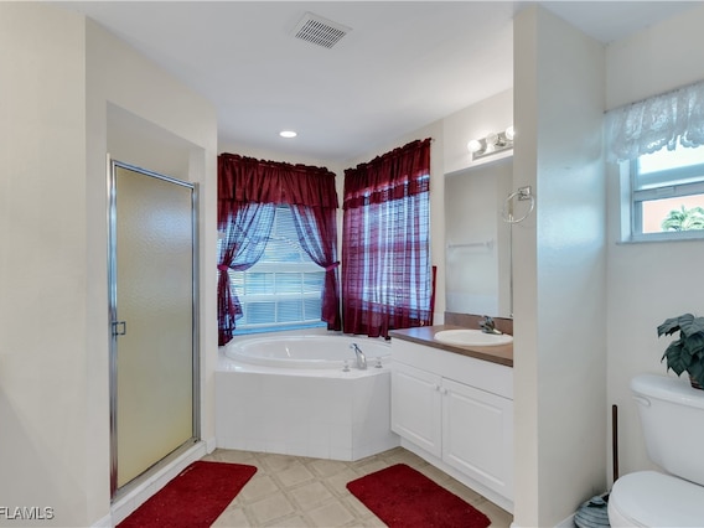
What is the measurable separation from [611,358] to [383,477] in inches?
55.9

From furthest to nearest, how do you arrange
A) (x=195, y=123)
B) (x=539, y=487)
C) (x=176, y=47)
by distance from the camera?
(x=195, y=123) → (x=176, y=47) → (x=539, y=487)

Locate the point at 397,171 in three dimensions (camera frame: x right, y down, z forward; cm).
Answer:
(40, -81, 335)

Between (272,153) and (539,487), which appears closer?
(539,487)

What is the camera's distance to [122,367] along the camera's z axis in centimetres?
210

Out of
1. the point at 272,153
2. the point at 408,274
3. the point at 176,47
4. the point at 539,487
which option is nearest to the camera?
the point at 539,487

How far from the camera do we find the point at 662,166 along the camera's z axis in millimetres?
1800

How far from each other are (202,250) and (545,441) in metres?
2.31

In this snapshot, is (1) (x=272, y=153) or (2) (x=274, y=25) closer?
(2) (x=274, y=25)

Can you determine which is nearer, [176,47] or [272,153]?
[176,47]

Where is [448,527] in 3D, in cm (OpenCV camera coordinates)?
(46, 126, 184)

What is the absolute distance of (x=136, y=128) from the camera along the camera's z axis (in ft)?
7.23

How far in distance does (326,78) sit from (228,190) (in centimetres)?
159

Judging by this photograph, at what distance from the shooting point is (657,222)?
1803 millimetres

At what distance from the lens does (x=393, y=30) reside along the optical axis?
1.85 m

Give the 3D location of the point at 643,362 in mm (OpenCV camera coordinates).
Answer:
(1383, 466, 1782)

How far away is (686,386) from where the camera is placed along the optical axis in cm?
155

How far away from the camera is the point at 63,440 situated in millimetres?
1725

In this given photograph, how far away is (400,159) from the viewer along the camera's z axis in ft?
10.9

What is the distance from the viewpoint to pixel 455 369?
6.83 feet

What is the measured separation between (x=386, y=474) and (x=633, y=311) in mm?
1632

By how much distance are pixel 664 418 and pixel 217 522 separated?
2062mm

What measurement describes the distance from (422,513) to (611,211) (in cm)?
181
